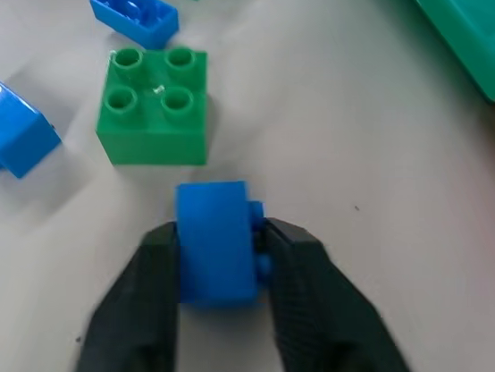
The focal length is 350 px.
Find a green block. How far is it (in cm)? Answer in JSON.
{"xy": [154, 97], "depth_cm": 10.5}
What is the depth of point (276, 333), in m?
0.083
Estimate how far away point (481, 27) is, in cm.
10.1
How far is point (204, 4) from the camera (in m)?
0.149
